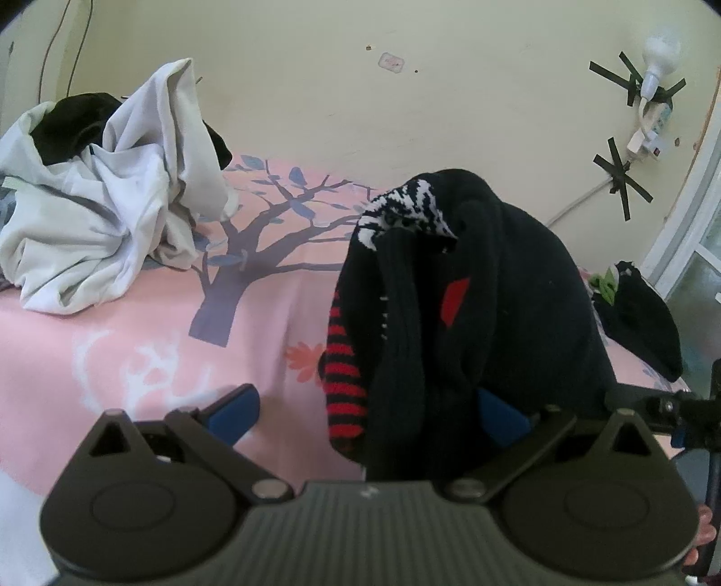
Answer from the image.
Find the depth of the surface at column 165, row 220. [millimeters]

Approx. 176 millimeters.

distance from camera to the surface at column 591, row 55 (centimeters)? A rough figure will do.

Approx. 37 centimeters.

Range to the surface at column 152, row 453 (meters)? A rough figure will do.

Approx. 0.06 meters.

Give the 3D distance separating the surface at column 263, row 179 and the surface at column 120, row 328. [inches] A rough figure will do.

Approx. 13 inches.

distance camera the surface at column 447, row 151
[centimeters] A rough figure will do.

Approx. 51 centimeters.

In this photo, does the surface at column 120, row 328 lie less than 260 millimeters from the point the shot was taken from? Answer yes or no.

Yes.

